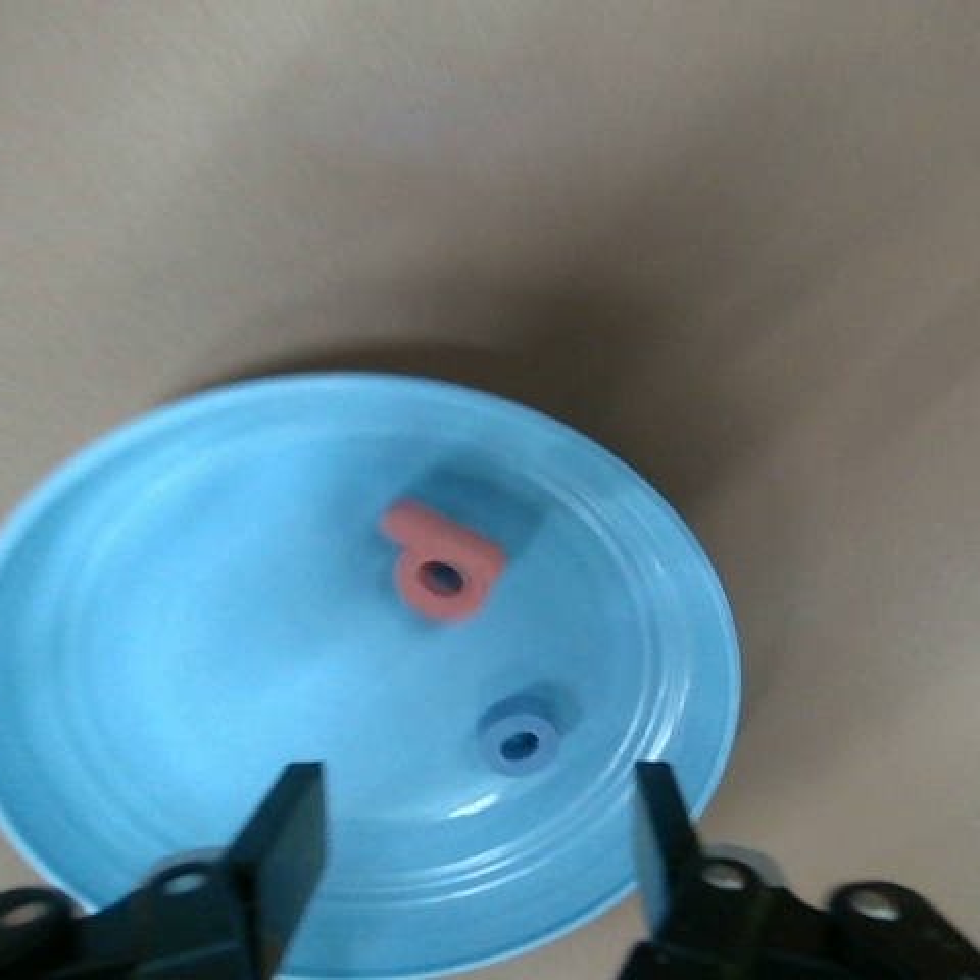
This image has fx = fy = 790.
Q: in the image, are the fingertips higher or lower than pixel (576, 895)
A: higher
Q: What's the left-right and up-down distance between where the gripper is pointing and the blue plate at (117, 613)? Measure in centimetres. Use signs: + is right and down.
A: -9.7, -2.9
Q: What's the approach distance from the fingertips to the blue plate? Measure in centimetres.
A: 4.3
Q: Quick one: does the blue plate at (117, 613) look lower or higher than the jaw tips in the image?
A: higher
